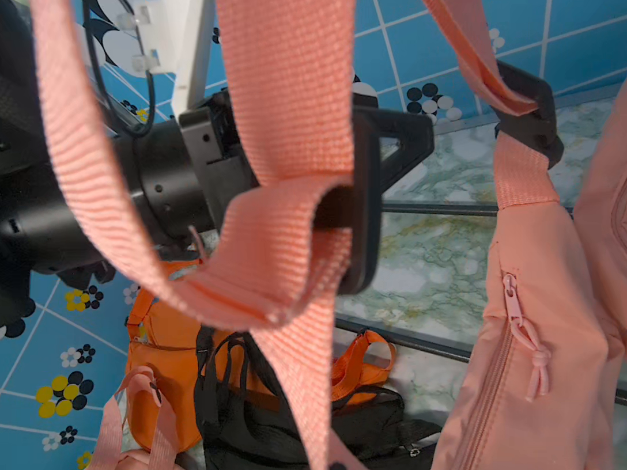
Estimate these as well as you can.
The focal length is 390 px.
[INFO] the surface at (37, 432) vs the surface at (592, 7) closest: surface at (592, 7)
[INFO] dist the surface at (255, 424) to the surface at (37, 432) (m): 0.511
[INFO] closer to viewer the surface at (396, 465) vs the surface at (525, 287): surface at (525, 287)
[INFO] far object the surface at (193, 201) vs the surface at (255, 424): surface at (255, 424)
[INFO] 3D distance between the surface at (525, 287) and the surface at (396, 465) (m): 0.236
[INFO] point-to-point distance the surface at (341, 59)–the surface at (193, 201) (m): 0.148
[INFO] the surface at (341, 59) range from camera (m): 0.063
